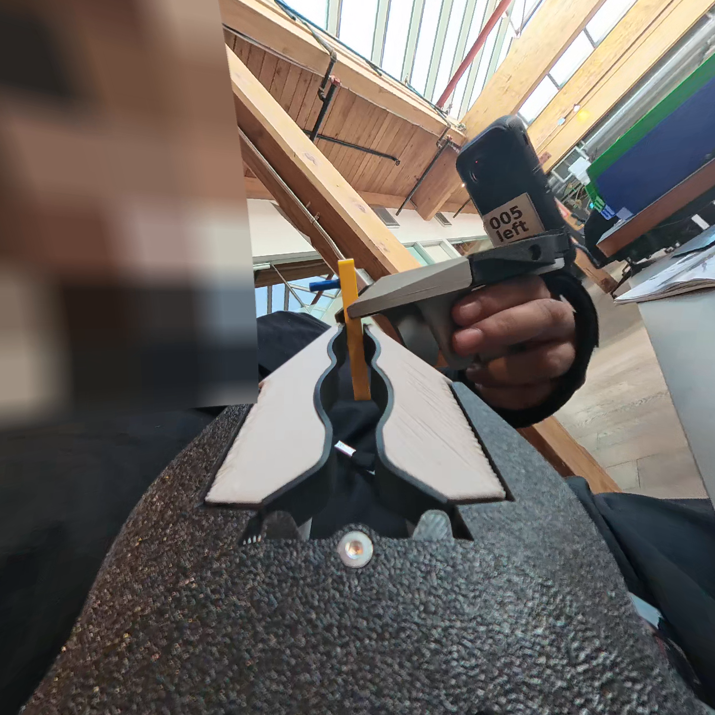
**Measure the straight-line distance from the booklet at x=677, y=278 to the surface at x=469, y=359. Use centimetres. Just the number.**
32.0

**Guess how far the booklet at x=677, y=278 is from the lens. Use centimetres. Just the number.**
31.5

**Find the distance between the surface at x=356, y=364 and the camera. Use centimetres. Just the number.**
14.6

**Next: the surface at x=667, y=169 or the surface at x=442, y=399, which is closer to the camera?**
surface at x=442, y=399

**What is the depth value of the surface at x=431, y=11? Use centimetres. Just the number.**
376.5

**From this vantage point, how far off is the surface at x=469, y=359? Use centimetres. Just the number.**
16.9

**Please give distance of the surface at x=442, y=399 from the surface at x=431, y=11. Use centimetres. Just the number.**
576.8

